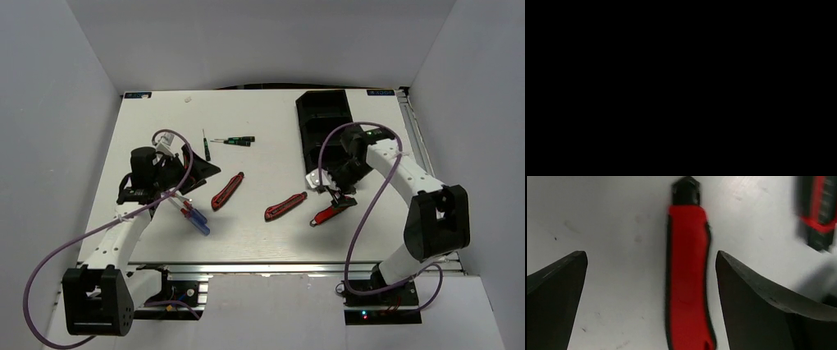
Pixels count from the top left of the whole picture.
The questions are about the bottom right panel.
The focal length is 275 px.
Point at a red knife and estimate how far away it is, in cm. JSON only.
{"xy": [687, 290], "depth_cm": 20.1}
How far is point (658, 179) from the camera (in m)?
0.196
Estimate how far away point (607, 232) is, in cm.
21.1
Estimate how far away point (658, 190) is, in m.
0.198
